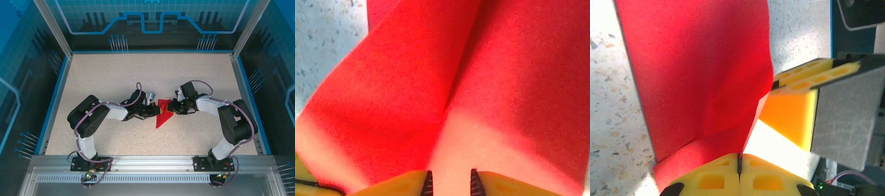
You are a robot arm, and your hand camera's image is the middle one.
The left/right gap between the gripper fingers and the paper seen at (511, 34) measures 1.8 cm right.
Looking through the wrist camera, the vertical separation between the gripper's forward line and the paper seen at (511, 34) is 4.0 cm up.
In camera coordinates, the paper seen at (511, 34) has a depth of 9.5 cm.
